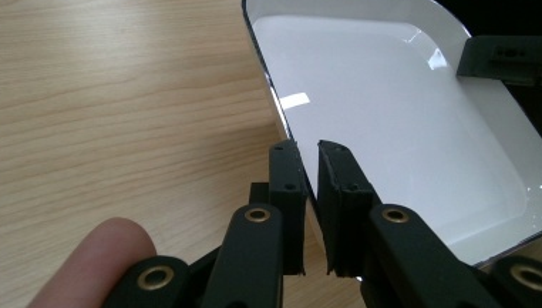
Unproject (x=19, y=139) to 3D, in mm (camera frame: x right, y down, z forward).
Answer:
(-126, -8, 157)

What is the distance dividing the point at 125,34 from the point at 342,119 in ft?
0.543

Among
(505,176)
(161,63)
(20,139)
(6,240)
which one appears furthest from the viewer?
(161,63)

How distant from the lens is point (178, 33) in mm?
238

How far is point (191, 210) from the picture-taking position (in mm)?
160

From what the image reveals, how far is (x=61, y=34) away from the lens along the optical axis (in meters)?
0.205

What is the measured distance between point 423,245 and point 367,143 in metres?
0.113

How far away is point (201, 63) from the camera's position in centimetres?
22.5

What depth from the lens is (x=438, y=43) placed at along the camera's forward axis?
21.0 centimetres

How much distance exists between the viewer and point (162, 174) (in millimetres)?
167

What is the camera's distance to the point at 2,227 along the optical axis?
13.3 cm

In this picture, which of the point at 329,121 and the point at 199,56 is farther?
the point at 199,56

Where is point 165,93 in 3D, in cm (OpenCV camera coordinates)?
(-6.8, -3.9, 20.0)

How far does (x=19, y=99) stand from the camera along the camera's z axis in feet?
0.556

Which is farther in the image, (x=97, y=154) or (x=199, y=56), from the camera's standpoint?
(x=199, y=56)

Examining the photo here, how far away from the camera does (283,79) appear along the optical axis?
171 millimetres

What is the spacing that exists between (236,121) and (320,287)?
0.110 metres

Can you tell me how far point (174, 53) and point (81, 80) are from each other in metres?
0.064

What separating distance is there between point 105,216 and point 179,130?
63 mm

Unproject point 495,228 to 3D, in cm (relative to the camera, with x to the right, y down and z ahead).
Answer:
(12.1, 4.0, 16.2)

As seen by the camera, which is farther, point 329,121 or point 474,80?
point 474,80

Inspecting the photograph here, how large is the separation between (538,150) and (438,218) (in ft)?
0.267

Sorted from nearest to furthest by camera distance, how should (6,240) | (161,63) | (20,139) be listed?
(6,240) → (20,139) → (161,63)
